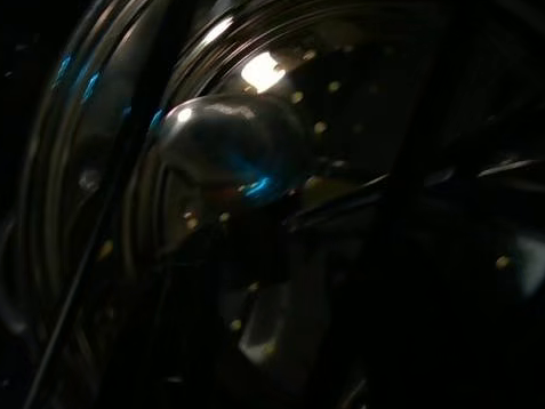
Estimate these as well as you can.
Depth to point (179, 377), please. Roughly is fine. That's 8 cm.
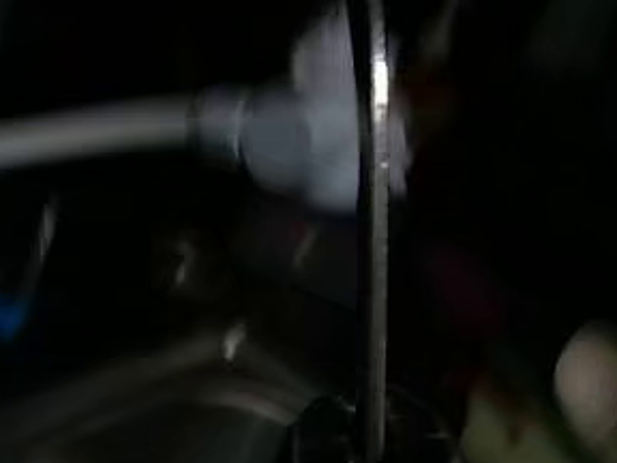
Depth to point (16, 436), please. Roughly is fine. That's 45 cm.
